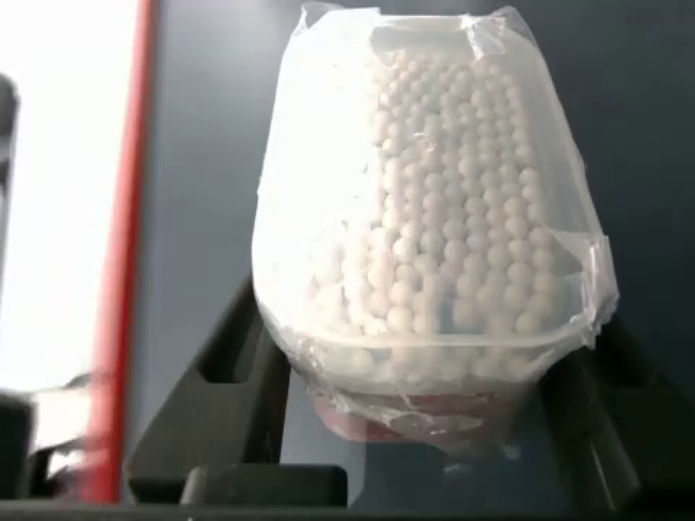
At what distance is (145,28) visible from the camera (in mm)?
279

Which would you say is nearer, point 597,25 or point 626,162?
point 626,162

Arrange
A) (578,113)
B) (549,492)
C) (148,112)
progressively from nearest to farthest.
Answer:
(549,492) → (578,113) → (148,112)

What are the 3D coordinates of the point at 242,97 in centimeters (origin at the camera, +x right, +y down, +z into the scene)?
(-5.1, -7.9, 23.5)

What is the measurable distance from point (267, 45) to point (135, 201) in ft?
0.35

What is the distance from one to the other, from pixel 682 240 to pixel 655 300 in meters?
0.03

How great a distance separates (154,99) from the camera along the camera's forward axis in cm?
24.6

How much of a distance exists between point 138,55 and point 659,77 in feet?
0.88

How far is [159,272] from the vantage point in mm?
193

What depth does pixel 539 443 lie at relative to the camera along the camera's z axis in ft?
0.49

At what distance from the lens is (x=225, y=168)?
0.21 m

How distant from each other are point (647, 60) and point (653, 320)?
0.14 m

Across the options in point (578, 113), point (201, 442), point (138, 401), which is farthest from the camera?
point (578, 113)

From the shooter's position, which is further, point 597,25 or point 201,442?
point 597,25

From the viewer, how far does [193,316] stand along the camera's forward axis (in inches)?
7.18

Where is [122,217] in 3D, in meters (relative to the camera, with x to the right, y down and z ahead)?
(-0.099, -0.019, 0.215)

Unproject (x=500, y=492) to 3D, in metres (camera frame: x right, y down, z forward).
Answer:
(0.046, 0.071, 0.143)

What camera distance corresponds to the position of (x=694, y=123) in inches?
7.87

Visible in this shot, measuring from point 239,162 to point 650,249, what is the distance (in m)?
0.17

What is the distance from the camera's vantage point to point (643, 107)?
0.21 meters

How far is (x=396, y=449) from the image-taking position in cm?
15.4

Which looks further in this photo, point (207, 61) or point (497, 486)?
point (207, 61)
